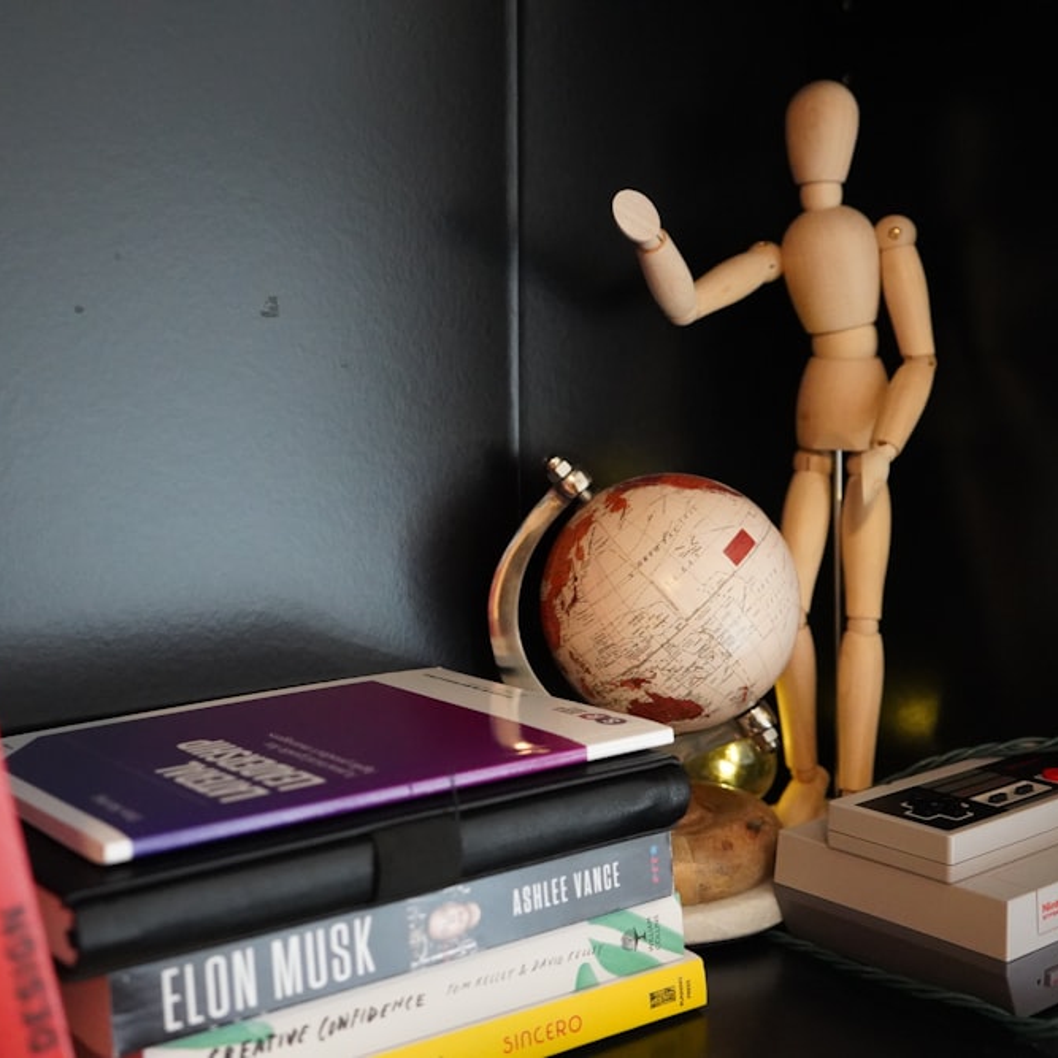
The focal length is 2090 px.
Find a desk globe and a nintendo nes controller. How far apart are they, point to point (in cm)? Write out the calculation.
Desk globe: pixel (670, 601), depth ≈ 73.9 cm
Nintendo nes controller: pixel (985, 812), depth ≈ 73.0 cm
Offset across the image ≈ 13.1 cm
Depth offset = 73.9 - 73.0 = 0.9 cm
Total distance = √(offset across the image² + depth offset²) = √(13.1² + 0.9²) = 13.1 cm
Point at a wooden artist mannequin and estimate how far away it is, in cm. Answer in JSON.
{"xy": [828, 411], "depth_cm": 82.4}
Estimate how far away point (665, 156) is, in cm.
85.9
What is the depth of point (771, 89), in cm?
88.7
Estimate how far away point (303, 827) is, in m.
0.616
